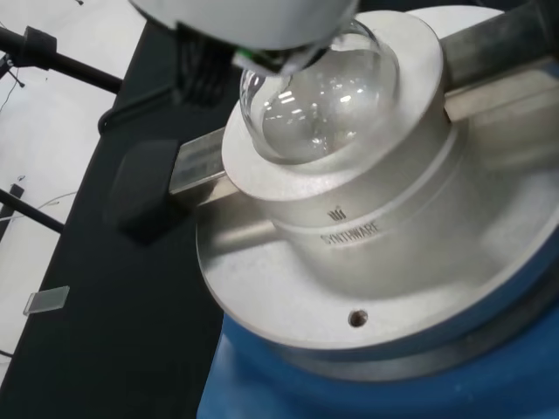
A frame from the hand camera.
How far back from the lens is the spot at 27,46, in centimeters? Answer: 53.0 centimeters
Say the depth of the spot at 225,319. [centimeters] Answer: 22.5 centimeters
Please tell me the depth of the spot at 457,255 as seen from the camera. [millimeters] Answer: 147 millimeters
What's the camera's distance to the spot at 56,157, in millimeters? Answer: 2402 millimeters
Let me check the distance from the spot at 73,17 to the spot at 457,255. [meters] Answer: 3.665 meters
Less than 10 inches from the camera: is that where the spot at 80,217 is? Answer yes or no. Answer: No
